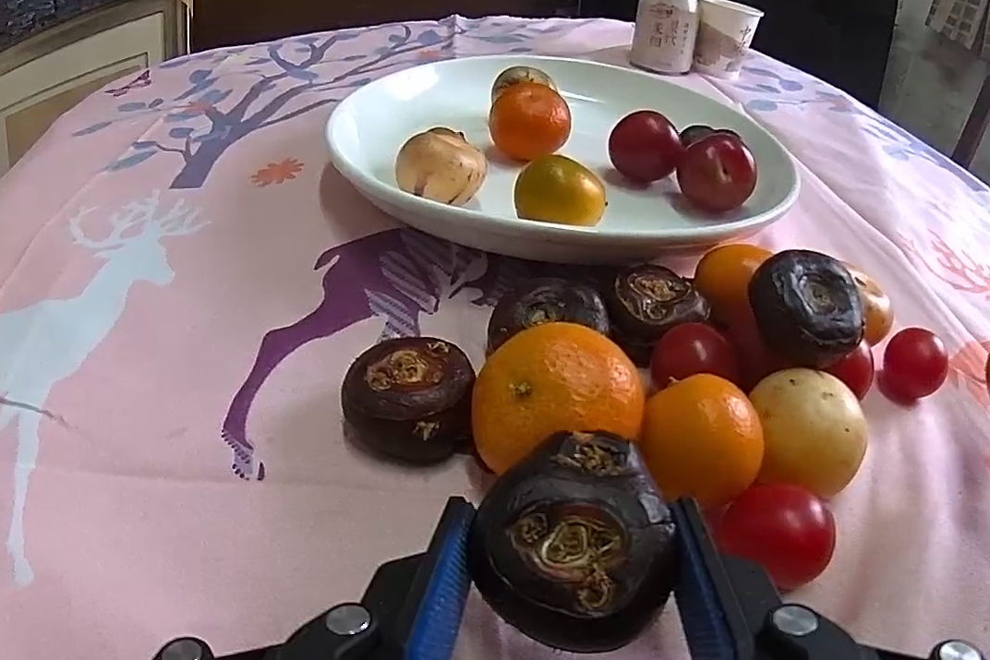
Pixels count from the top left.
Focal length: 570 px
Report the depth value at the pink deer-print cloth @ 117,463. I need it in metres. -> About 0.139 metres.
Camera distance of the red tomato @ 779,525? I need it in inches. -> Around 5.3 inches.
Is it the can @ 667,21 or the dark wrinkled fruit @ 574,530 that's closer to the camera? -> The dark wrinkled fruit is nearer.
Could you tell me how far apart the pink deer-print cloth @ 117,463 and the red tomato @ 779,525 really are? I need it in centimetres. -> 20.0 centimetres or so.
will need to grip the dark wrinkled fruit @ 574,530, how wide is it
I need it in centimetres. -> I'd put it at 4.1 centimetres.
